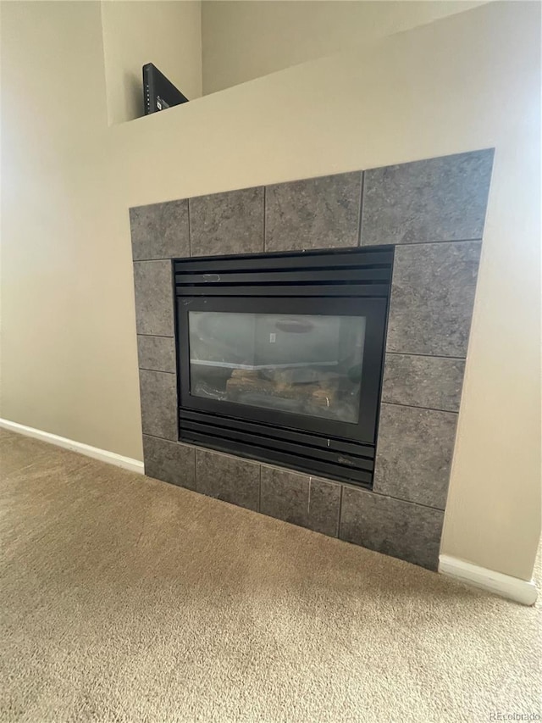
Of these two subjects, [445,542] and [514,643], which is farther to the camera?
[445,542]

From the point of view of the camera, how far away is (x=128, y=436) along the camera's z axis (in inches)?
65.4

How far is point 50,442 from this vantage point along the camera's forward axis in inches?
77.8

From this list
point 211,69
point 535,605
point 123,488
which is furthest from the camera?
point 211,69

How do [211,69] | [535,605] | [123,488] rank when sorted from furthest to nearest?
[211,69]
[123,488]
[535,605]

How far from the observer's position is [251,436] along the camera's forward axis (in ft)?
4.42

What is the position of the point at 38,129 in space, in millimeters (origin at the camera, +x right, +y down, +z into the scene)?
(-1196, -1193, 1580)

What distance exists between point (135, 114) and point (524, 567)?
2400mm

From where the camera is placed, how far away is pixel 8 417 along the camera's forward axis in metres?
2.17

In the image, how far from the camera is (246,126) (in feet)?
3.73

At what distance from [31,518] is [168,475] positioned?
1.83 feet

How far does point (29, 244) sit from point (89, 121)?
0.77 meters

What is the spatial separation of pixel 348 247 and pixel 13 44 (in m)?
2.08

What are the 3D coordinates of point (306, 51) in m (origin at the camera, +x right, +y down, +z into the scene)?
(0.19, -1.62, 1.61)

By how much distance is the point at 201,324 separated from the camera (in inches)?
55.2

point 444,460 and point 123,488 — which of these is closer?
point 444,460

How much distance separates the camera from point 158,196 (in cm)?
134

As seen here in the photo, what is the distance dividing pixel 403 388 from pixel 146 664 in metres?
1.03

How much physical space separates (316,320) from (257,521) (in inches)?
33.9

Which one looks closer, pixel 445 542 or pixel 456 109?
pixel 456 109

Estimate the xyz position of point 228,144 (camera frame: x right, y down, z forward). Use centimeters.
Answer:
(-16, -83, 118)

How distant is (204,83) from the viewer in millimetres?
1942

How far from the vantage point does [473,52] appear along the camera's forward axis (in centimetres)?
83
